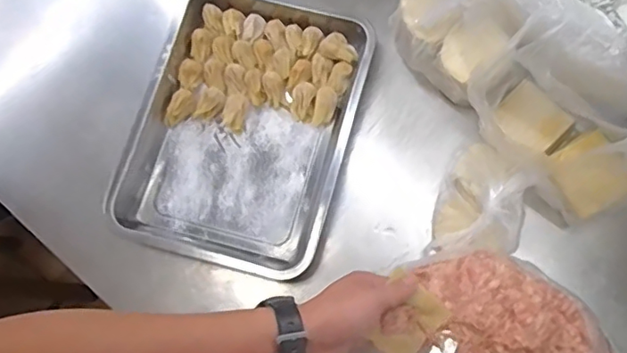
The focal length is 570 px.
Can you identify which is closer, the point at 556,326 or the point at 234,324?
the point at 234,324

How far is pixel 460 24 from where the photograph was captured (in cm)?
62.6

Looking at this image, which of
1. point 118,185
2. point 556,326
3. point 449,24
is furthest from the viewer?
point 118,185

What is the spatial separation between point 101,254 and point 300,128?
0.911ft

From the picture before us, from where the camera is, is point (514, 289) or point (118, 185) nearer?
point (514, 289)

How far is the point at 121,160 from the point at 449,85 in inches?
15.92

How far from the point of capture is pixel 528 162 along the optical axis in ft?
1.989

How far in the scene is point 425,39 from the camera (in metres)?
0.668

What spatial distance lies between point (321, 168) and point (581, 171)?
0.304 meters

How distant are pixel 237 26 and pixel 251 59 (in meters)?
0.052

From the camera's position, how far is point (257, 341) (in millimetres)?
475

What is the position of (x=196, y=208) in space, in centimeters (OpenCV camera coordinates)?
(-14.3, 4.0, 72.1)

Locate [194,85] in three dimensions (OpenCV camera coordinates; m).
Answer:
(-0.148, -0.115, 0.742)

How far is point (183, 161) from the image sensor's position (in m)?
0.729

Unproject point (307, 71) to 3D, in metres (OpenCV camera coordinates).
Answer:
(-0.006, -0.132, 0.729)

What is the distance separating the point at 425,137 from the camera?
71.0cm

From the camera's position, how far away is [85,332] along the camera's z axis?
17.05 inches

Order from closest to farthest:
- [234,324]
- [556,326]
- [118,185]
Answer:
[234,324] → [556,326] → [118,185]

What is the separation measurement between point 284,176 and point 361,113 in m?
0.131

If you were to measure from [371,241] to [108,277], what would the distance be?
12.29 inches

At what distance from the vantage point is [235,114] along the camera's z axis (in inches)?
28.79

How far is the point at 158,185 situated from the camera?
2.378ft

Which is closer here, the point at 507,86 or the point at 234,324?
the point at 234,324
